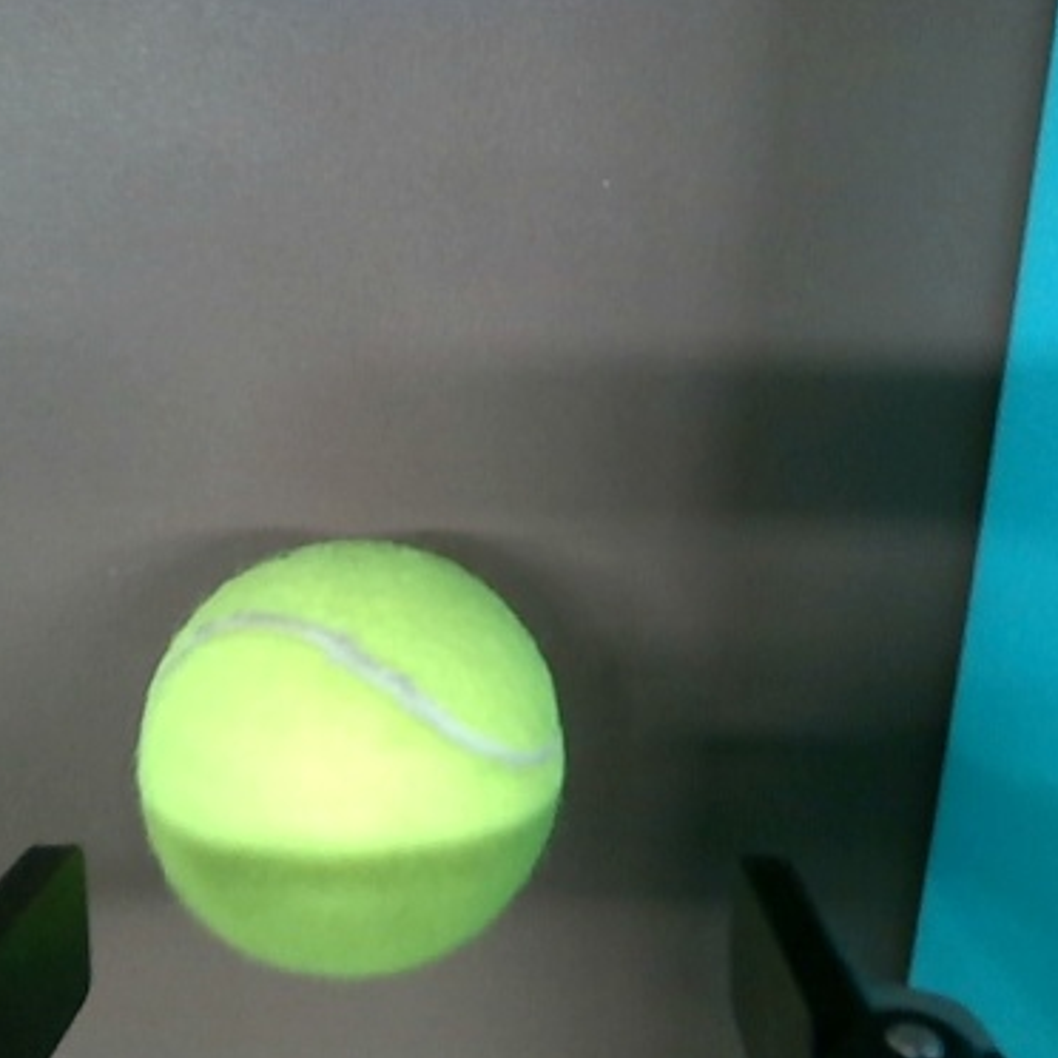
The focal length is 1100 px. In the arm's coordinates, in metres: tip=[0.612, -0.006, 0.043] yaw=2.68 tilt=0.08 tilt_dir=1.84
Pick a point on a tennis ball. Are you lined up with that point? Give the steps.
Tennis ball: at (354, 749)
Where the gripper would land: (418, 877)
Error right in the picture ≈ -0.008 m
Error up in the picture ≈ 0.026 m
Picture right, in the arm's axes = (cos(yaw), sin(yaw)) = (cos(2.68), sin(2.68)) = (-0.895, 0.445)
Picture up, in the arm's axes = (-sin(yaw), cos(yaw)) = (-0.445, -0.895)
Move = error right × picture right + error up × picture up = -0.008 × (-0.895, 0.445) + 0.026 × (-0.445, -0.895) = (-0.004, -0.027) m
Goal = tip + move = (0.612, -0.006) + (-0.004, -0.027) = (0.608, -0.033) m
Length of the move = √((-0.004)² + (-0.027)²) = 0.027 m
Lined up (within 0.02 m)? 0.027 ≥ 0.02, so no
